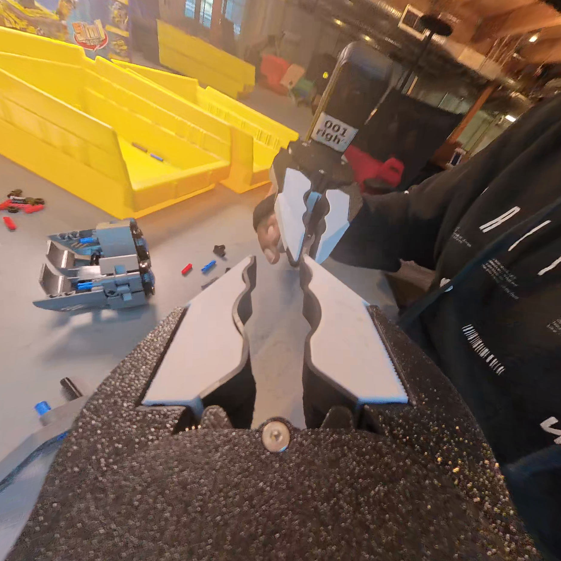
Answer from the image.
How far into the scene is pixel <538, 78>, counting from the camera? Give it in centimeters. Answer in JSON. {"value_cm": 451.5}
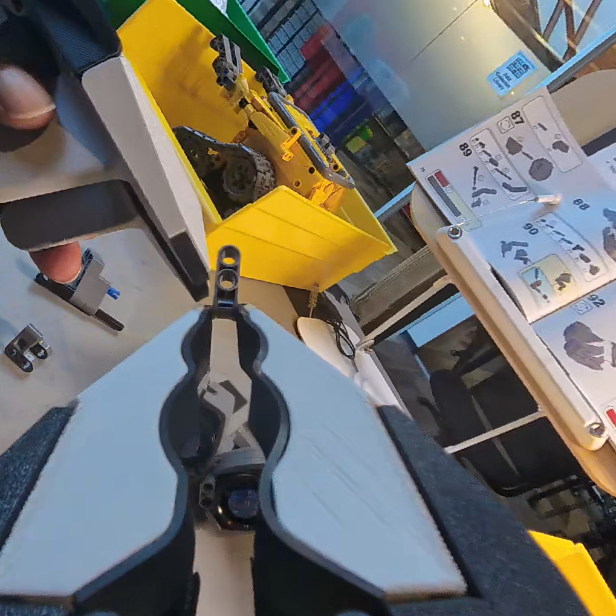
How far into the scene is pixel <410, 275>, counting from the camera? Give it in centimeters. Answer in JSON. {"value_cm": 271.9}
